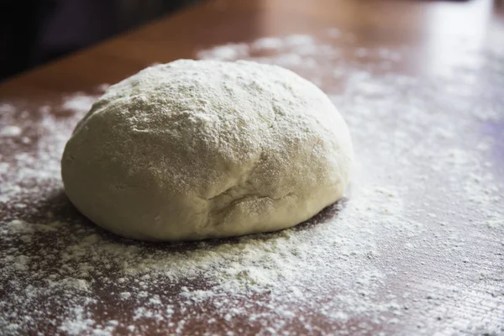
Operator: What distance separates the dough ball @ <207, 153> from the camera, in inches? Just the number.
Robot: 22.8
